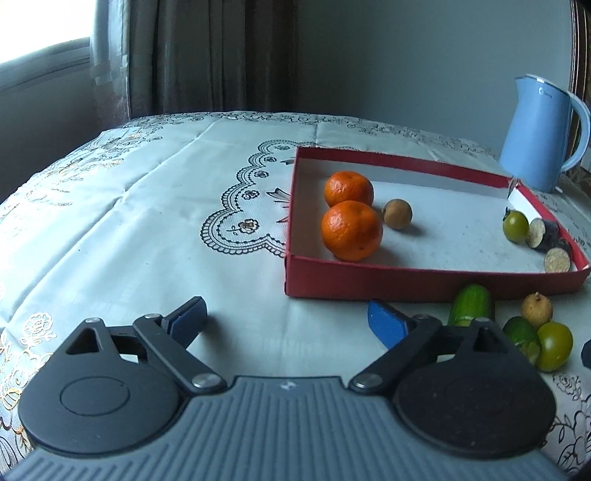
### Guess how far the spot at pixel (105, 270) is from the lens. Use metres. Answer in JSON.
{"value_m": 0.177}

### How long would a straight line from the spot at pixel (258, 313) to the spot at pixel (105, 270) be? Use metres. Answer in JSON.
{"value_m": 0.125}

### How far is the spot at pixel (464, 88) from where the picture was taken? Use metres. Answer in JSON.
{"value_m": 0.850}

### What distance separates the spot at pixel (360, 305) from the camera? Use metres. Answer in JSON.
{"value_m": 0.168}

